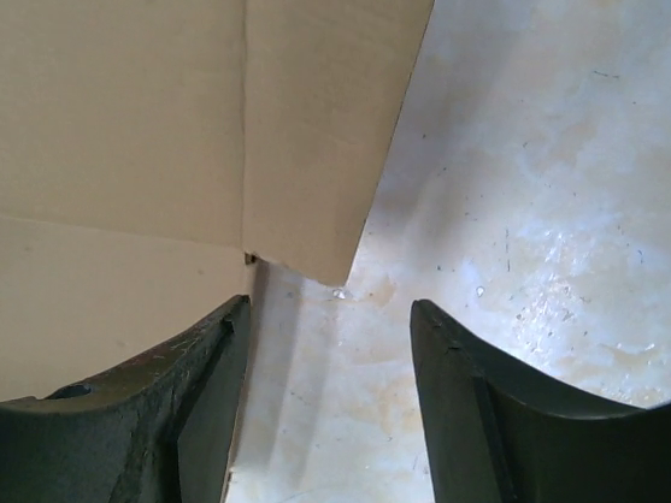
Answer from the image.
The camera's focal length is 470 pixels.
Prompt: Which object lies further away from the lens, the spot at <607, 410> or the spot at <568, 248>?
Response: the spot at <568, 248>

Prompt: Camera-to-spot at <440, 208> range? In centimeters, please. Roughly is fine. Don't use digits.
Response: twenty-seven centimetres

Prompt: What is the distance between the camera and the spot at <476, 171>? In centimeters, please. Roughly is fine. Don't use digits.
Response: twenty-six centimetres

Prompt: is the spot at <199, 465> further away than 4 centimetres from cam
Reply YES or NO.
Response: YES

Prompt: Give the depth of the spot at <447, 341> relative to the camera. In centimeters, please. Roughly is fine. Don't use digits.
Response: ten centimetres

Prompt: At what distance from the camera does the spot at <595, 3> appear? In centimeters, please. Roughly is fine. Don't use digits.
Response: twenty-two centimetres

